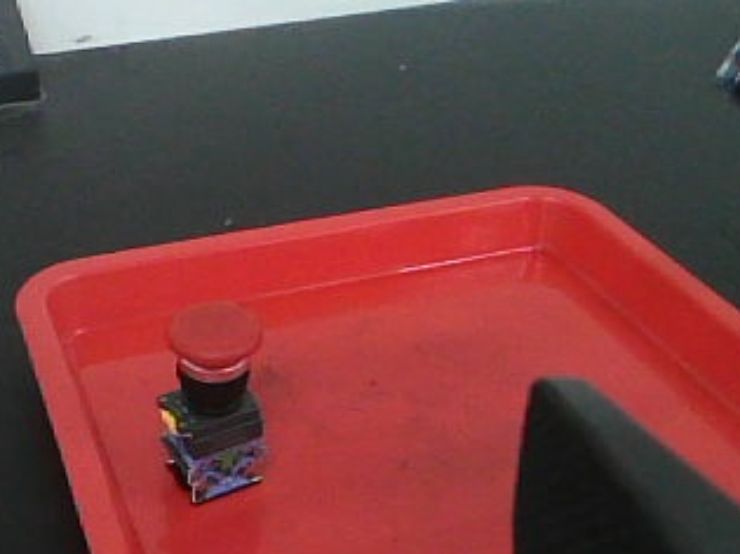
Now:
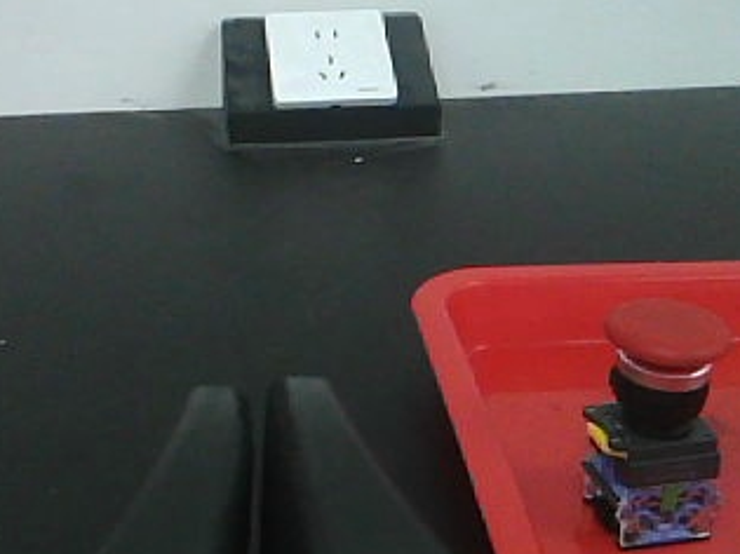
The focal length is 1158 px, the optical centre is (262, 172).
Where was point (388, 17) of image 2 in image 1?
out of view
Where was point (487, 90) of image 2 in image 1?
[82, 43]
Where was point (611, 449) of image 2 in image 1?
[179, 432]
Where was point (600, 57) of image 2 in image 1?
[182, 4]
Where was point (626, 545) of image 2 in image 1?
[197, 501]
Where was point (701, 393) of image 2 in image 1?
[243, 378]
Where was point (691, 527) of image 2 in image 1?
[247, 475]
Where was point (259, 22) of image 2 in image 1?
out of view
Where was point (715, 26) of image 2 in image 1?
out of view
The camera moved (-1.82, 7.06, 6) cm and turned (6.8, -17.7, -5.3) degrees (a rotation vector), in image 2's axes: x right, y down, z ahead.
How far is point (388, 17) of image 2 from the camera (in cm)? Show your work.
Same point in image 1: out of view, so can't triangulate
Estimated depth: about 84.7 cm
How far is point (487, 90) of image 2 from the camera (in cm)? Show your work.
Same point in image 1: (82, 43)
Lens distortion: small
Corrected for the turn = (82, 43) rotated by (-6.8, 17.7, 5.3) degrees = (449, 182)
Disparity in y = 182 - 90 = 92 px
Pixels from centre = 182 - 172 = 10 px
Depth = (focal length * move down - pixels from centre * move ahead) / disparity = (1158 * 7.06 - 10 * 6) / 92 = (8175.48 - 60) / 92 = 8115.48 / 92 = 88.2 cm
